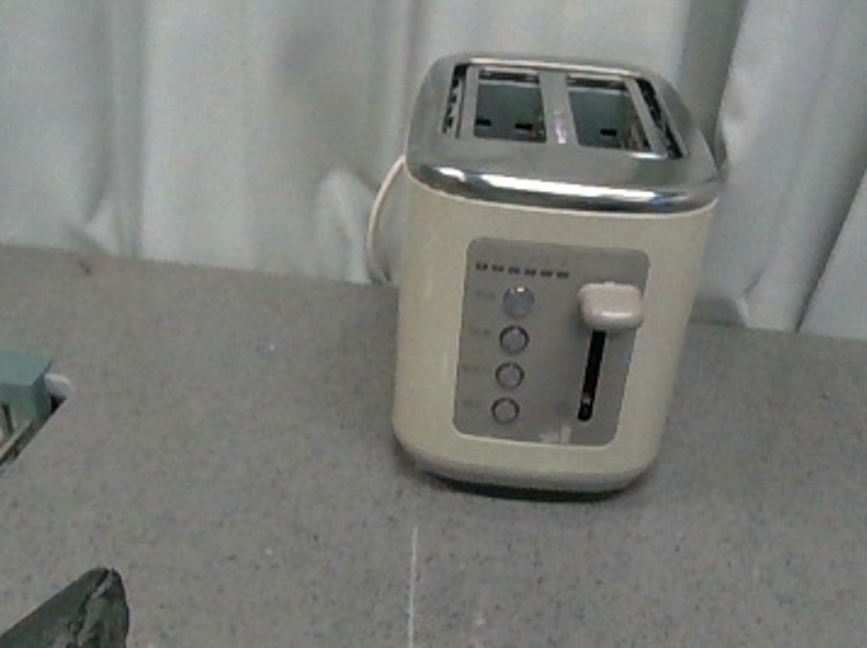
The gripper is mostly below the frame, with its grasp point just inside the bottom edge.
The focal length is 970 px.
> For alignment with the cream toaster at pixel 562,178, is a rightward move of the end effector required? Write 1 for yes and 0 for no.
1
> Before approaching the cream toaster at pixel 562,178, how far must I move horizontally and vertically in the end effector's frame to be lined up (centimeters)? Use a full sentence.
The alignment correction needed for the cream toaster at pixel 562,178 in the gripper's frame is 5.2 centimeters to the right and 5.1 centimeters down.
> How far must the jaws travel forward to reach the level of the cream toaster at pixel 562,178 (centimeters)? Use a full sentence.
Along where the gripper points, the separation between its tips and the cream toaster at pixel 562,178 is 35.7 centimeters.
